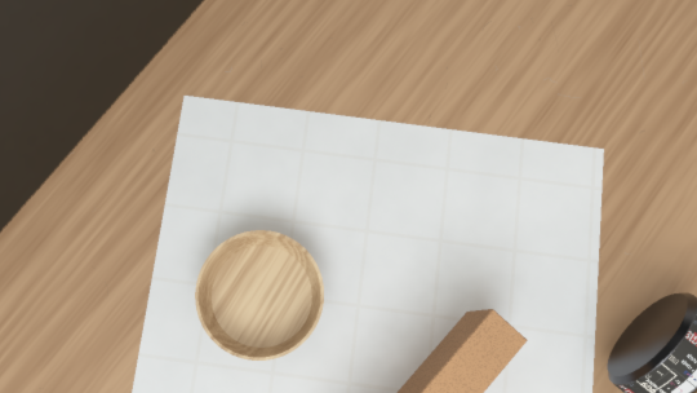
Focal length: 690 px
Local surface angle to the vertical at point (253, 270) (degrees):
90
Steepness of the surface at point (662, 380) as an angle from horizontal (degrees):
41
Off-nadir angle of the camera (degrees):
12
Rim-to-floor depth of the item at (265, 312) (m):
0.026
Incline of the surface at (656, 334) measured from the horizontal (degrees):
90
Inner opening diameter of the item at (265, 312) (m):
0.092
